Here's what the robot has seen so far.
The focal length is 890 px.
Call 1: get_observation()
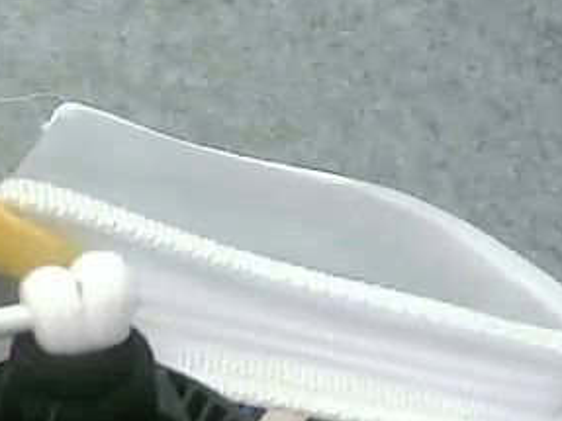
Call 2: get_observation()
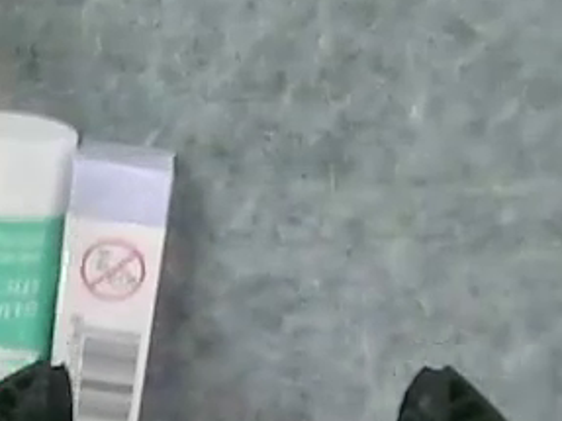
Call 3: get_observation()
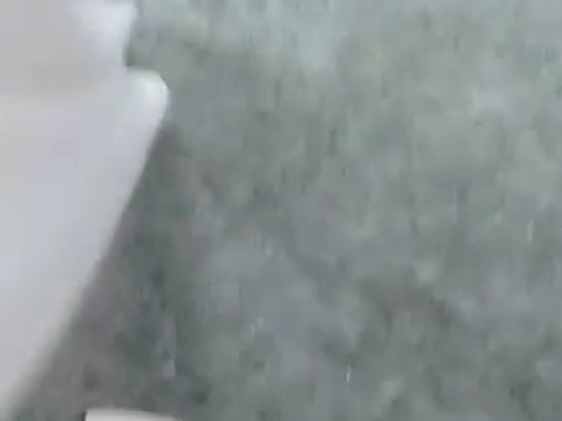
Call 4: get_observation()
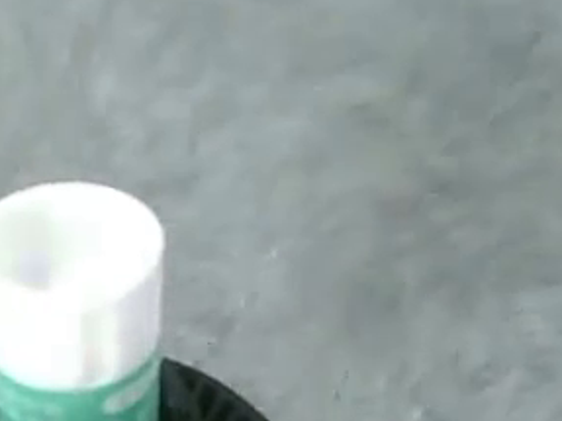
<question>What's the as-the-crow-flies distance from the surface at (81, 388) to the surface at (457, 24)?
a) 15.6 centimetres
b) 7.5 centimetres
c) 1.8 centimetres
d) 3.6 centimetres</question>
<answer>a</answer>
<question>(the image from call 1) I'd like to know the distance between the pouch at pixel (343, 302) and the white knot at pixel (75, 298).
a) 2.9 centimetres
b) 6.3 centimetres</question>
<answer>b</answer>
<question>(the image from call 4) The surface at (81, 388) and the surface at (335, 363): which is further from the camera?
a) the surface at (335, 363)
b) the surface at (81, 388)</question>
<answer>a</answer>
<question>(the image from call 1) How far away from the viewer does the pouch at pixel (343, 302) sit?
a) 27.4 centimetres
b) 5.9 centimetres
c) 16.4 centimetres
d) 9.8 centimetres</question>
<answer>c</answer>
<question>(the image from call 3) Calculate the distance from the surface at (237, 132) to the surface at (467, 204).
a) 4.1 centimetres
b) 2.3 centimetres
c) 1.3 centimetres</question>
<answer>a</answer>
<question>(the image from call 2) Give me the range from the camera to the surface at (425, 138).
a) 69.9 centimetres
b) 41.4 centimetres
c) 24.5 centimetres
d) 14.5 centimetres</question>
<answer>d</answer>
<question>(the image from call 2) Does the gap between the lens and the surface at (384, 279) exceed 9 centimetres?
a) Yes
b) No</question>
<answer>a</answer>
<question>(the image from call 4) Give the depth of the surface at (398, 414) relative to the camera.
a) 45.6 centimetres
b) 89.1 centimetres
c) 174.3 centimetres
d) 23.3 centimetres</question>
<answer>d</answer>
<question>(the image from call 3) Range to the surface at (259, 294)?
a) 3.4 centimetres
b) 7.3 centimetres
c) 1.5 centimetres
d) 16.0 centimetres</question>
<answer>d</answer>
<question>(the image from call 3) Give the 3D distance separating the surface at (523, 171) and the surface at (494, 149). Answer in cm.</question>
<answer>0.6 centimetres.</answer>
